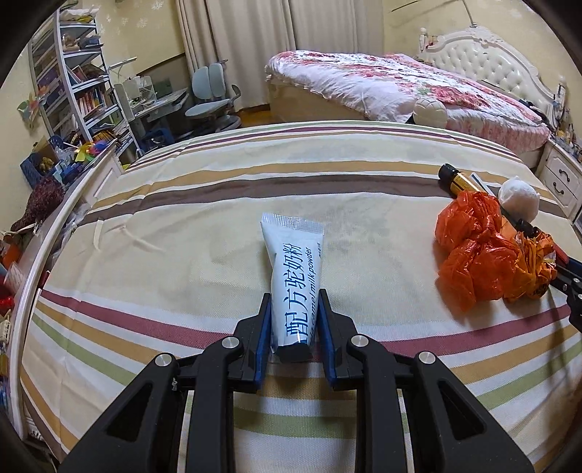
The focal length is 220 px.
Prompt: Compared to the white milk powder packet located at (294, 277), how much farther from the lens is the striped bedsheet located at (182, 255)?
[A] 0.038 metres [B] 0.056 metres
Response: B

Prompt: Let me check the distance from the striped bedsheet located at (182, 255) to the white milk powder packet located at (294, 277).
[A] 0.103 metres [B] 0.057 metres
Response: A

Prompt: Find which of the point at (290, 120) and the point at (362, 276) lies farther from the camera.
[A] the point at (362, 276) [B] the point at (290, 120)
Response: B

